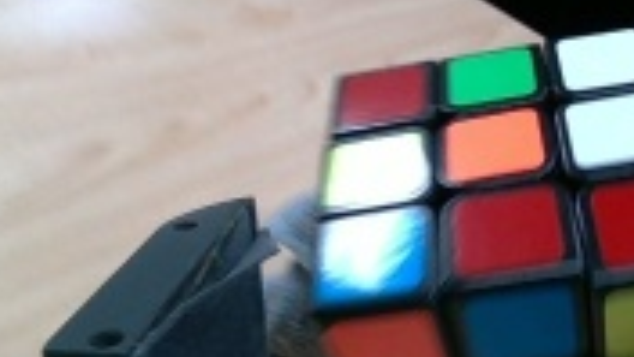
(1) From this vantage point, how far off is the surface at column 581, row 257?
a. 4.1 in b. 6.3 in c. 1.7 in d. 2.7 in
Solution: a
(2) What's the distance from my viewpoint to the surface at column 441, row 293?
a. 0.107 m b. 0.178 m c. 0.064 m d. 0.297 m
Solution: a
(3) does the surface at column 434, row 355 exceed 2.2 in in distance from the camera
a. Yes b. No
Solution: a
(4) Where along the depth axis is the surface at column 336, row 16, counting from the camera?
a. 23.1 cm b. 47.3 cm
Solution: b
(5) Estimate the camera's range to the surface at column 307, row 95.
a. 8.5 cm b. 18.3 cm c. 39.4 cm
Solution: c
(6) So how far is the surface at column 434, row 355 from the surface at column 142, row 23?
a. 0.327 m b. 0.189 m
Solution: a
